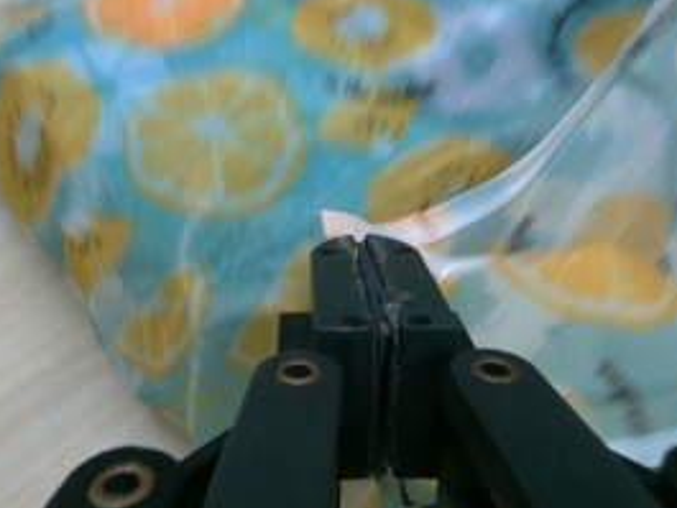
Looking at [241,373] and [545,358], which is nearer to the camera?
[241,373]

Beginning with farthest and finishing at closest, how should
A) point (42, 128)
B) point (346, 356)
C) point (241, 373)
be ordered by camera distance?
point (42, 128) > point (241, 373) > point (346, 356)

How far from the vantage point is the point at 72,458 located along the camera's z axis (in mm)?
149

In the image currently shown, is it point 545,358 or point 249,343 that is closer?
point 249,343

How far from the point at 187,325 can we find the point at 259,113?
0.061 metres

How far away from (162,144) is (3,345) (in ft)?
0.263

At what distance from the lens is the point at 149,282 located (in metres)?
0.135

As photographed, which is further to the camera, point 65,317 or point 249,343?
point 65,317

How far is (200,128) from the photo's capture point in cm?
14.8

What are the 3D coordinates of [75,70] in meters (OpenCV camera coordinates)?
(-0.075, -0.053, 0.154)

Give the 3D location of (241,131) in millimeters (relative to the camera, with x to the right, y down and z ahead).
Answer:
(-26, -33, 149)

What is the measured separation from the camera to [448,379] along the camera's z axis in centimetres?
7.1

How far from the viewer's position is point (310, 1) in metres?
0.176

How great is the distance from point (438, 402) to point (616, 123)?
139mm

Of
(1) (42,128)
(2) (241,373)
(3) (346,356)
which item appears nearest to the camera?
(3) (346,356)

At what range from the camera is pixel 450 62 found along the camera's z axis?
0.169m

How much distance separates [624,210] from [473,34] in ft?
0.242

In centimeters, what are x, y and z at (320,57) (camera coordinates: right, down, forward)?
(-0.5, -5.9, 16.4)

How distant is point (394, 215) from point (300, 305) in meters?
0.040

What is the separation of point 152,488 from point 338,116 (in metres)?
0.118

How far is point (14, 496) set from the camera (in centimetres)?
14.3

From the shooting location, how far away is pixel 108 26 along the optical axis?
0.164 meters

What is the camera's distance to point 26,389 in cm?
15.7
